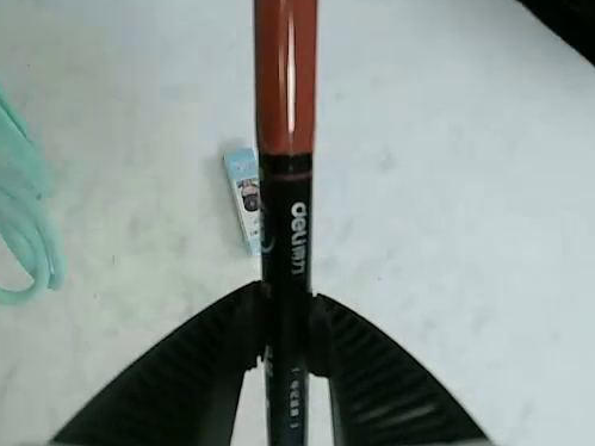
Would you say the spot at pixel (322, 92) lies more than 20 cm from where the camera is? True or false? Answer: True.
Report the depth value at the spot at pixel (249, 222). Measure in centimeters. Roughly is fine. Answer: The distance from the camera to the spot at pixel (249, 222) is 31 cm.
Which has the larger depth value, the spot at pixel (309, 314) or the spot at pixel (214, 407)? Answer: As for the spot at pixel (309, 314) and the spot at pixel (214, 407), the farther away is the spot at pixel (309, 314).
